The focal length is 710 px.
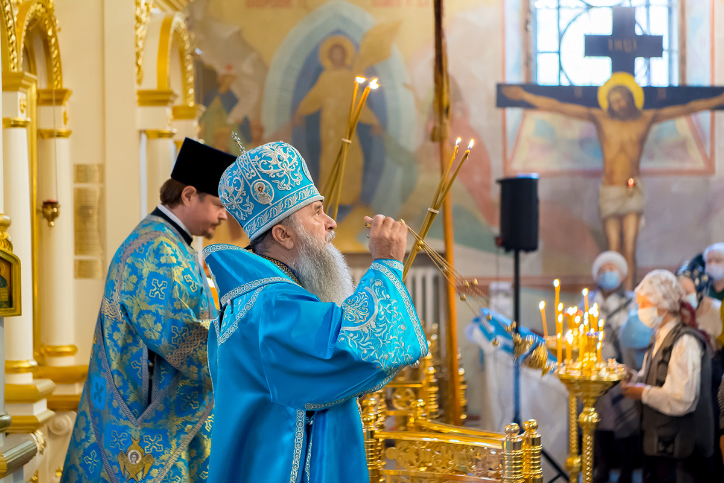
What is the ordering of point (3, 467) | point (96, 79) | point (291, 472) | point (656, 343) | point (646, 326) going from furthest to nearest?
point (646, 326) > point (656, 343) > point (96, 79) > point (3, 467) > point (291, 472)

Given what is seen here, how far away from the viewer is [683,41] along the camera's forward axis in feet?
21.5

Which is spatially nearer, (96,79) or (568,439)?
(96,79)

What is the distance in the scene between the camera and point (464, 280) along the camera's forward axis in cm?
203

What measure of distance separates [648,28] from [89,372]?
231 inches

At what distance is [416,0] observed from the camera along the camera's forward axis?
6.39m

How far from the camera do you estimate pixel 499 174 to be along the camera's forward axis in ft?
21.1

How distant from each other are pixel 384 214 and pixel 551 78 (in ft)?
6.51

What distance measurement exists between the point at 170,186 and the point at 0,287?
2.49ft

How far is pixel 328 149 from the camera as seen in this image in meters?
6.41

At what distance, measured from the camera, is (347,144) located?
230 cm

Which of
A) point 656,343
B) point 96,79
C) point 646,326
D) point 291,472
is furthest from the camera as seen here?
point 646,326

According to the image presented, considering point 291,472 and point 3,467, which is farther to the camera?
point 3,467

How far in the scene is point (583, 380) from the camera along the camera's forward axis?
3332 mm

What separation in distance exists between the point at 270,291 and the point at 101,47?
116 inches

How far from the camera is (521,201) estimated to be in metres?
5.49

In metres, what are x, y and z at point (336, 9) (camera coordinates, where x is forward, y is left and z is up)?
(6.40, 0.22, 2.07)

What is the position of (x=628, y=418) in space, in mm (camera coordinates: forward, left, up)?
(5691, -2126, -1410)

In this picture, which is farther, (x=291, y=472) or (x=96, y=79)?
(x=96, y=79)

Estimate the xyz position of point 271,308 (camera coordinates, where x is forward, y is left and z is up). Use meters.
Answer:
(1.66, 0.21, -0.15)

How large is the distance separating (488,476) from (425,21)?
15.4 feet

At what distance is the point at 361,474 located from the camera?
176cm

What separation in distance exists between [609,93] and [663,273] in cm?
210
